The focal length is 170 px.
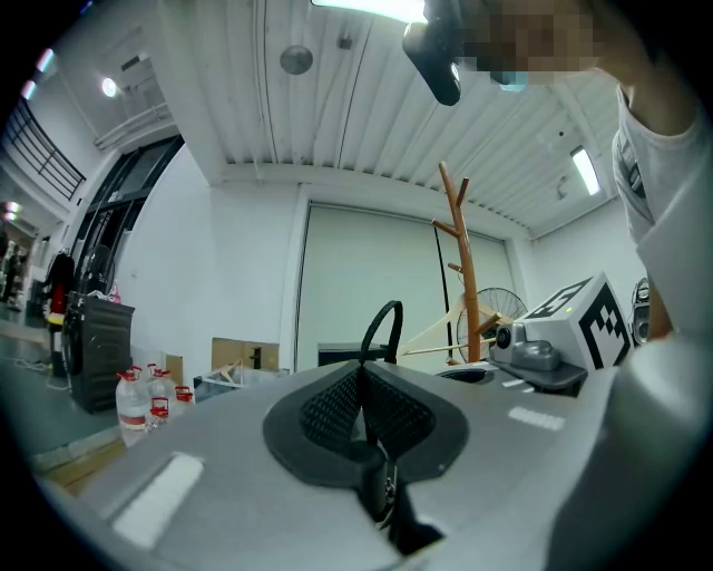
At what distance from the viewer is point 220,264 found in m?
1.298

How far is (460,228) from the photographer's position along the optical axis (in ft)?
1.464

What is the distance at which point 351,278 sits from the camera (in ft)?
5.723

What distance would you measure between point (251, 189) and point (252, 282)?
109.6 cm

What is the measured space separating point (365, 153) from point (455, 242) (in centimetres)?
169.9

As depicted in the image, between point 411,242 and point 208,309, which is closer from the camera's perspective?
point 208,309

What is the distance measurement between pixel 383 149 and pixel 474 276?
5.661 feet

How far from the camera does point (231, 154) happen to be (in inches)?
53.21

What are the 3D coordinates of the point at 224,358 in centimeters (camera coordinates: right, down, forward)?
(-108.8, 62.3, 107.4)

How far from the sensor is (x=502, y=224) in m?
2.345

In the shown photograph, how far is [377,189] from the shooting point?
1.819 metres

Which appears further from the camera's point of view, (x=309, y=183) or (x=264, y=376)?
(x=309, y=183)

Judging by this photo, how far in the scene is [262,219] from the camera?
1.506 meters

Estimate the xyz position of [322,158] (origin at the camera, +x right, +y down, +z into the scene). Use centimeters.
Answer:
(-41.0, -136.0, 160.5)

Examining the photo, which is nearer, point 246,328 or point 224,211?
point 246,328

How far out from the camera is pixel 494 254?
242.6 centimetres

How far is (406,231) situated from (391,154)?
93.2cm

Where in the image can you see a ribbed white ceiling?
(333, 113)
